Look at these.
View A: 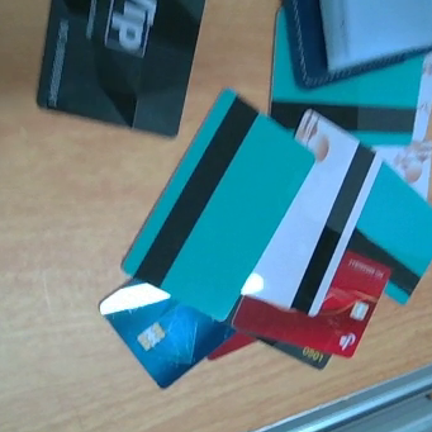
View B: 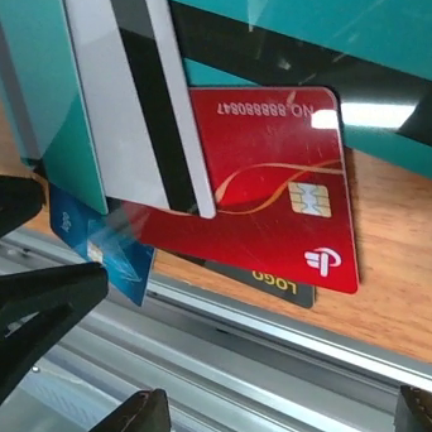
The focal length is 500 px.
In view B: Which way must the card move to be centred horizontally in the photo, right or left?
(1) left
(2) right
(1) left
